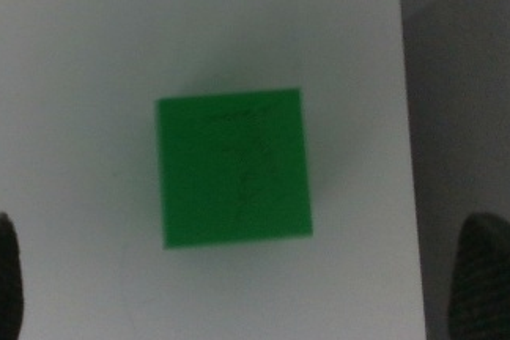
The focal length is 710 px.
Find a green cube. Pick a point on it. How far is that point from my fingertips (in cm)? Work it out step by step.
Where the fingertips would meet: at (236, 270), depth ≈ 11.9 cm
Green cube: at (232, 169), depth ≈ 23.5 cm
Forward = object depth - fingertip depth = 23.5 - 11.9 = 11.6 cm
Right of the fingertips ≈ 0.5 cm
Down from the fingertips ≈ -0.2 cm
Straight-line distance = √(forward² + right² + down²) = √(11.6² + 0.5² + (-0.2)²) = 11.6 cm
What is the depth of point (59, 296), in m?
0.28
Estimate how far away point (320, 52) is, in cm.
29.9
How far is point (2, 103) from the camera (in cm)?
29.2
